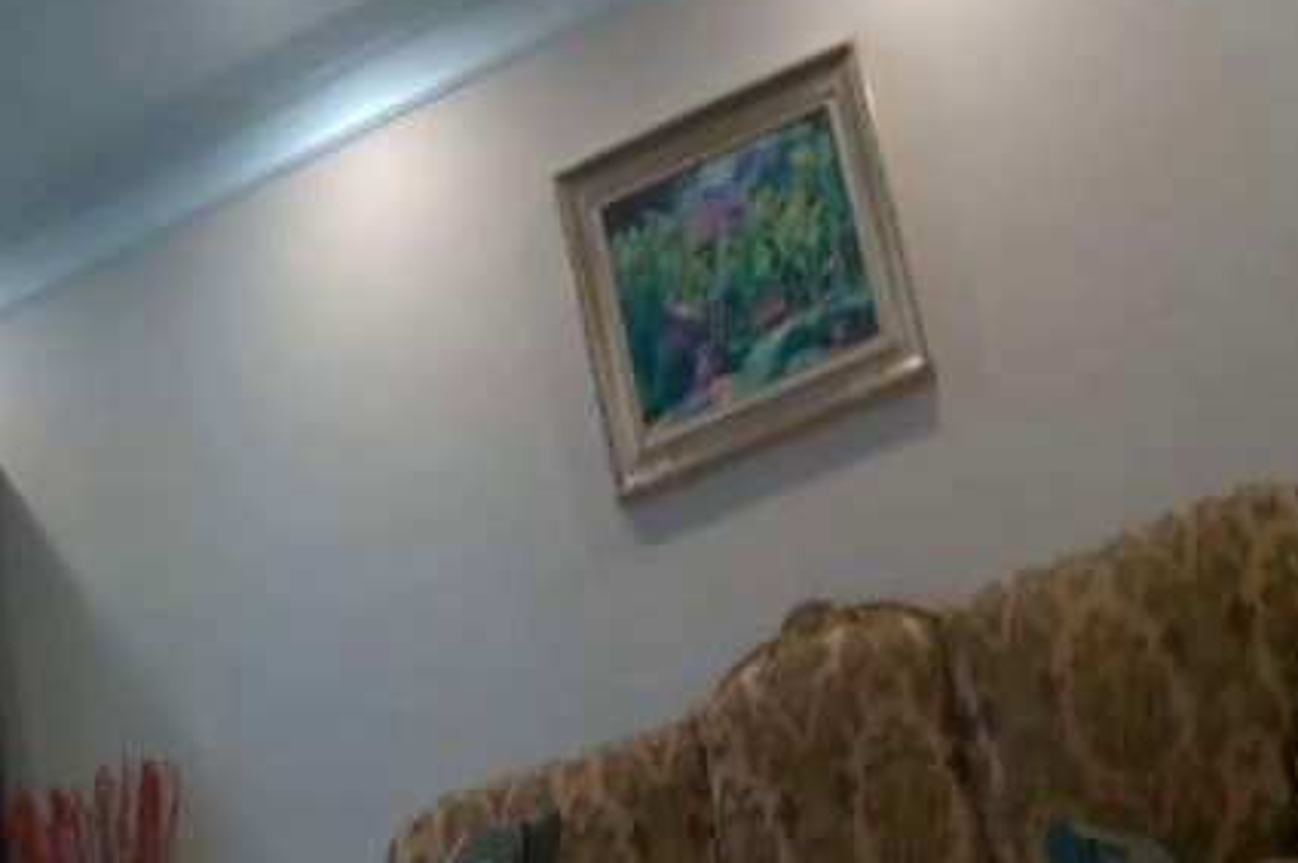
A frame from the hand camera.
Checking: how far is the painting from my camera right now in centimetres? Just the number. 242
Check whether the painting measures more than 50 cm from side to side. Yes.
